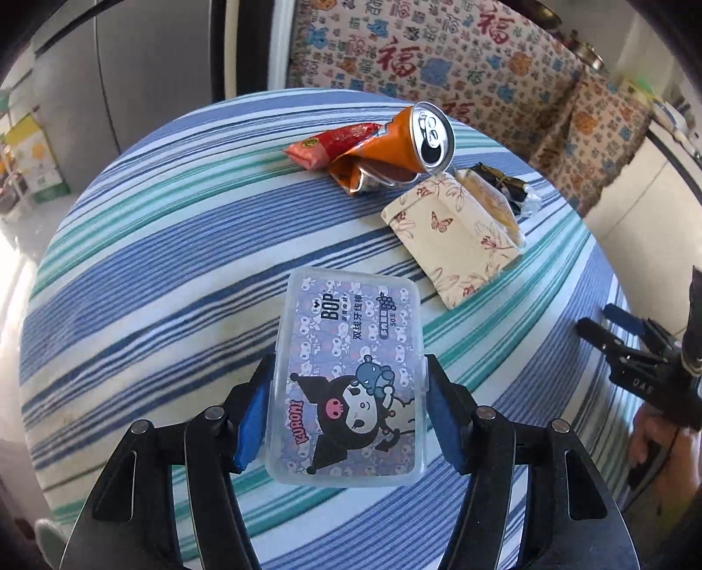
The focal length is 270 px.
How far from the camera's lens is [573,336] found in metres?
0.17

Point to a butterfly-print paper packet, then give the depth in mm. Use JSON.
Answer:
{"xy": [456, 238], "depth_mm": 153}

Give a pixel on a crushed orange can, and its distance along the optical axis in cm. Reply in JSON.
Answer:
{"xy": [402, 144], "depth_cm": 14.9}

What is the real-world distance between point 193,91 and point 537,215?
2.863ft

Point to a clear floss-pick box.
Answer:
(347,373)

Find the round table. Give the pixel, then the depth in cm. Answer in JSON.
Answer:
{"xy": [131, 263], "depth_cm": 13.2}

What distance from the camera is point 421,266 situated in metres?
0.17

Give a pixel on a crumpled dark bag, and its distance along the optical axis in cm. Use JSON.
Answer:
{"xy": [508, 187], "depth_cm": 21.9}

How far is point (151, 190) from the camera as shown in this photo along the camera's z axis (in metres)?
0.17

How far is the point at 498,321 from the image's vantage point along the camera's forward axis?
0.16 meters

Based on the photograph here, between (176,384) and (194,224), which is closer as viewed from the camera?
(176,384)

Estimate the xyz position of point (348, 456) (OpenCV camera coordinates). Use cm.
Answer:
(0.0, 5.8, 8.3)

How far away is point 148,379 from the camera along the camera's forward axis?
0.337 feet

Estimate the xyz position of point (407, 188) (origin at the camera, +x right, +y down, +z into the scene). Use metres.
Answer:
(0.049, -0.084, 0.210)

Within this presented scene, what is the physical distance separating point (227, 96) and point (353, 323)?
2.703 ft

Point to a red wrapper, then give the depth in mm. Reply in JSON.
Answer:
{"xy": [333, 142], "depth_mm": 185}

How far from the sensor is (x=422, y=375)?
10.1cm

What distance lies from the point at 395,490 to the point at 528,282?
7.26 inches

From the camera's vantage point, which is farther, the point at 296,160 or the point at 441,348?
the point at 296,160

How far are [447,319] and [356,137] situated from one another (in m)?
0.15

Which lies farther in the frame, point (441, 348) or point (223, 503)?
point (441, 348)

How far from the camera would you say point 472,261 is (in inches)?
5.81

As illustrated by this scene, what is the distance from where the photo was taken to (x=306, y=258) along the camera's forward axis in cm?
15.8
